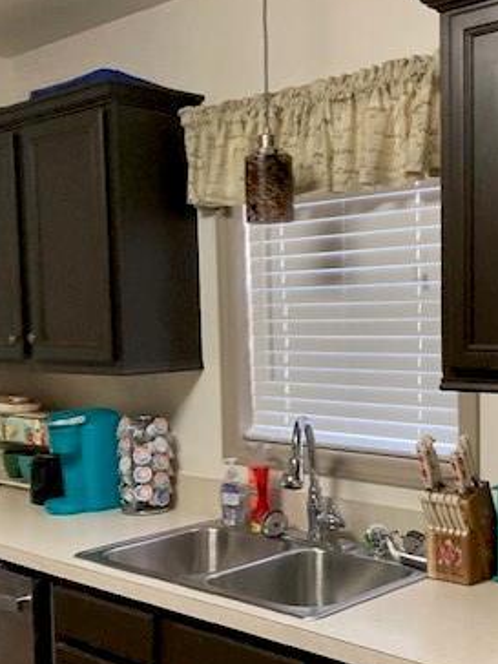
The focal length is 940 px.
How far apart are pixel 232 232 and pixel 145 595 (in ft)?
3.94

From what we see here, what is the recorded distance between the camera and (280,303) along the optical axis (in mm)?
2876

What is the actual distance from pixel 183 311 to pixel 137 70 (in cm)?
85

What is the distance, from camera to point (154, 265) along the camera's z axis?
290 cm

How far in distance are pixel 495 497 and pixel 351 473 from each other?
0.49 metres

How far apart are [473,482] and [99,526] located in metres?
1.22

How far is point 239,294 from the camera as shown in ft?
9.65

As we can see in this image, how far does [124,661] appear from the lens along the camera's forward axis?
2.31 meters

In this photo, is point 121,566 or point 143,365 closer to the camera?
point 121,566

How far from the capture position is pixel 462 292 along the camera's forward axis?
1973mm

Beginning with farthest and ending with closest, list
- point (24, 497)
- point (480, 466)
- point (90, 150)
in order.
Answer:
point (24, 497), point (90, 150), point (480, 466)

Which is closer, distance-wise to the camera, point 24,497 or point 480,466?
point 480,466

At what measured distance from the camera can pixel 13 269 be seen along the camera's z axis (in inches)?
125

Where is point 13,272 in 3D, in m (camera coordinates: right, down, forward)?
(-0.78, -0.19, 3.18)

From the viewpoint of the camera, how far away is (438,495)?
2139 mm

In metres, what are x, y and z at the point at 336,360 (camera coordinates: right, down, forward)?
(0.26, 0.08, 2.73)

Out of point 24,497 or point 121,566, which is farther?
point 24,497

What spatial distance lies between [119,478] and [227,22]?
1.48m

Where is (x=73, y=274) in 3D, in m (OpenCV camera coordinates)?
(-0.54, -0.18, 2.95)

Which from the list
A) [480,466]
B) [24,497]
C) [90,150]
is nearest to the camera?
[480,466]

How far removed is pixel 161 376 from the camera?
10.4ft

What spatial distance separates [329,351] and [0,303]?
1.21 metres

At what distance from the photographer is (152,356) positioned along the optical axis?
2.89 m
